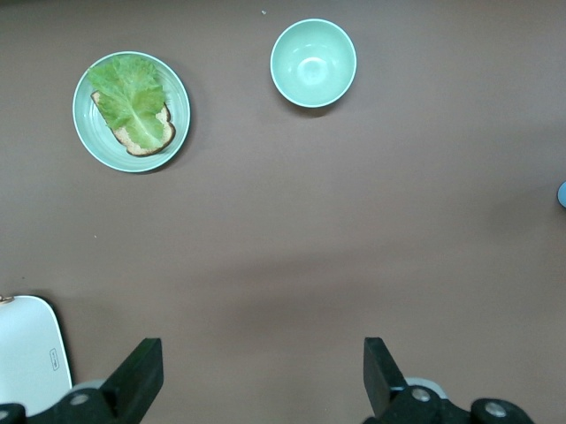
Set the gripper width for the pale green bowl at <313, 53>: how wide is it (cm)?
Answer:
roughly 13.4 centimeters
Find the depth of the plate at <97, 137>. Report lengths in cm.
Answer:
roughly 58.9 centimeters
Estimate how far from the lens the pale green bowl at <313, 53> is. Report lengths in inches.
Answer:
roughly 22.5 inches
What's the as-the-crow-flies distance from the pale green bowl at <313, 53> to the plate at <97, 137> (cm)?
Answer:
roughly 39.6 centimeters
